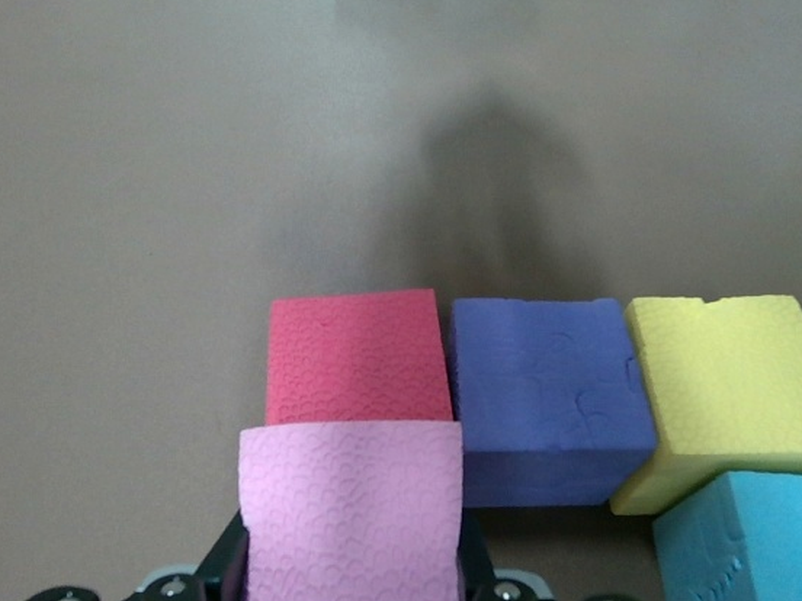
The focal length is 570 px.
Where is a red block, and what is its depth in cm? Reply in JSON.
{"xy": [355, 357], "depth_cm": 19.1}
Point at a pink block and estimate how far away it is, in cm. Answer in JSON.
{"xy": [350, 548], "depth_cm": 13.7}
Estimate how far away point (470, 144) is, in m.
0.339
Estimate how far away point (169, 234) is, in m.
0.307
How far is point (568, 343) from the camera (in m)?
0.191
